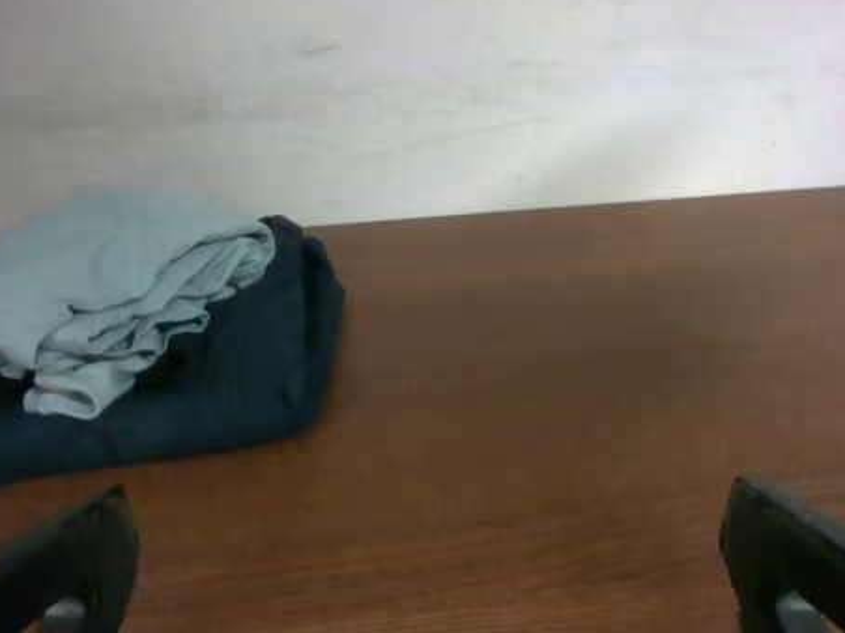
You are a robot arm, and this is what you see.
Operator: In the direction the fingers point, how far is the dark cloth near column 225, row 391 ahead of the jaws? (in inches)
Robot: 8.1 inches
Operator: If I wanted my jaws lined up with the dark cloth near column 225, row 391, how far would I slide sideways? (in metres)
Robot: 0.114 metres to the left
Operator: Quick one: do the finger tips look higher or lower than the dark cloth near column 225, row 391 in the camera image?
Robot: lower
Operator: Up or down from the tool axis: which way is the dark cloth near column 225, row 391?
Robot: down
